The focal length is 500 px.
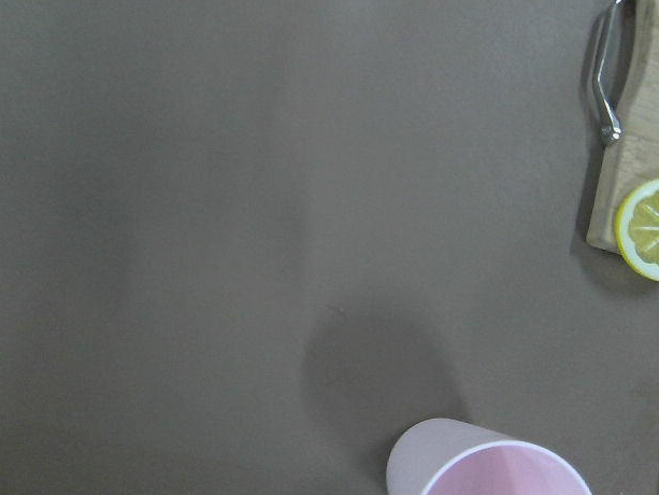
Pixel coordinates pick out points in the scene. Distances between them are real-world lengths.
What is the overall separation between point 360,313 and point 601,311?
5.52 inches

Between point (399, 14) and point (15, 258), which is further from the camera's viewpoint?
point (399, 14)

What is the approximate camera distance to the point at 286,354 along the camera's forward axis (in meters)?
0.27

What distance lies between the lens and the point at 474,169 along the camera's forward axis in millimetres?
289

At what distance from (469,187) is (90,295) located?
0.21 meters

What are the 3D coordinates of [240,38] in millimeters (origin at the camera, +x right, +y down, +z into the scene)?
(-50, -118, 283)

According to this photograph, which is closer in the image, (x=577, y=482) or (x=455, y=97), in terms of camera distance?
(x=577, y=482)

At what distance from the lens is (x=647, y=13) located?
0.990ft

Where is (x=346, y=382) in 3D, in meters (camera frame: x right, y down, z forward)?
(0.009, 0.073, 0.269)

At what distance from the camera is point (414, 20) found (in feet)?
0.97

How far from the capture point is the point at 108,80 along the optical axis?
0.895ft

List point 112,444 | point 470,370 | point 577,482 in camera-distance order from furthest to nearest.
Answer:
point 470,370
point 112,444
point 577,482

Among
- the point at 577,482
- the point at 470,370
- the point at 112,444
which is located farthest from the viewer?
the point at 470,370

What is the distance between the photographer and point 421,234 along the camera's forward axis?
282 mm

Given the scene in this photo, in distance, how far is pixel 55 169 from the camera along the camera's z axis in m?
0.27

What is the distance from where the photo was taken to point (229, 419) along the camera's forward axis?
10.27 inches

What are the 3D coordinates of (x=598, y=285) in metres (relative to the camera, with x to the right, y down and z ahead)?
(0.155, 0.022, 0.290)

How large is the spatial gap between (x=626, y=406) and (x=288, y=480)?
19.4cm

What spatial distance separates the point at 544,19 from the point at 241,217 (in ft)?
0.72

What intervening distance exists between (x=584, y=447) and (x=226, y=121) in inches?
10.62

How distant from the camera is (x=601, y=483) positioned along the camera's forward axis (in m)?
0.28

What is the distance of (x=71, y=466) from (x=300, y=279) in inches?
5.89
